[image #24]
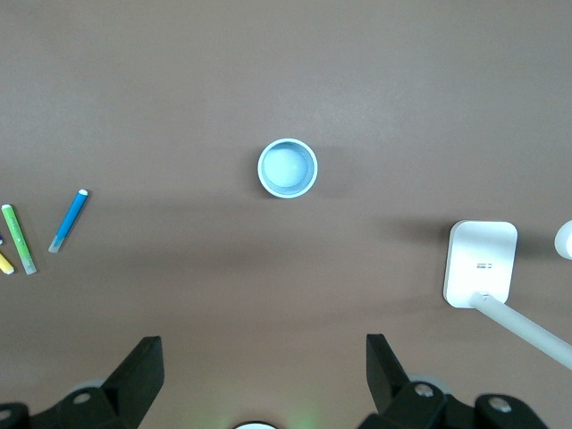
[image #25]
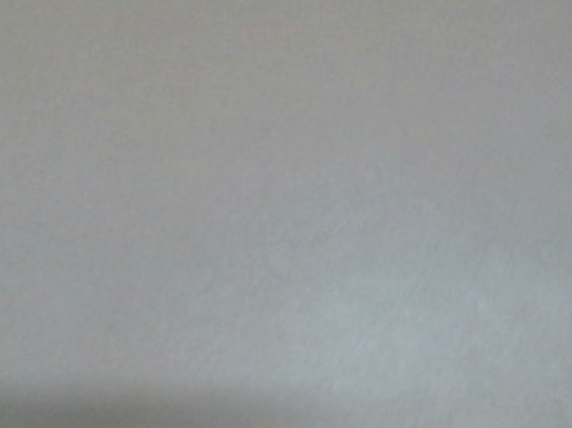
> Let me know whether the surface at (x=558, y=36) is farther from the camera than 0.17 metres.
Yes.
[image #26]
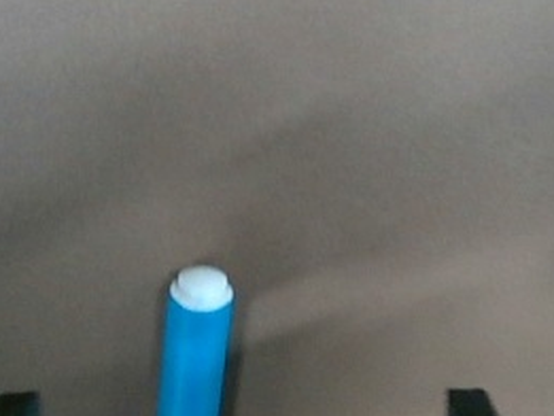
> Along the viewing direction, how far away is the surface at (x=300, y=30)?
0.189 metres.
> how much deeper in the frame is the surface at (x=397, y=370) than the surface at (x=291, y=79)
0.030 metres.
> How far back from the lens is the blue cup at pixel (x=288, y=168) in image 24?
0.610 metres.
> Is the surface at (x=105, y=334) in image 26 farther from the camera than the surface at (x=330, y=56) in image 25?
No.
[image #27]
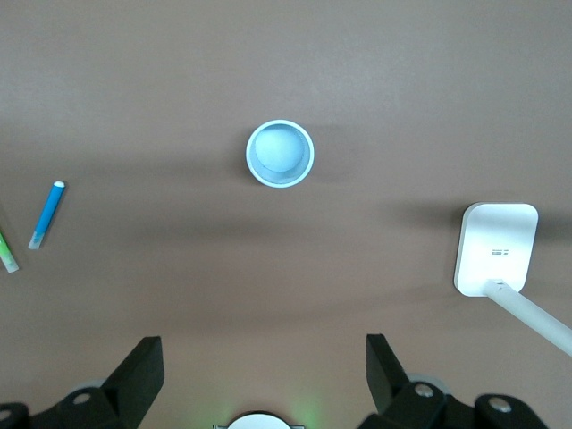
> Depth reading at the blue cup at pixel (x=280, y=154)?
0.548 metres.
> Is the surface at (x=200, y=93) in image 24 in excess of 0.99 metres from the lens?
No.
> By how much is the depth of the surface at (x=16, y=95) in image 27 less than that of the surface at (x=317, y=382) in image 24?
0.166 metres.
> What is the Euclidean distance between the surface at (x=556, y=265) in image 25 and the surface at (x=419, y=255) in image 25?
0.062 metres.
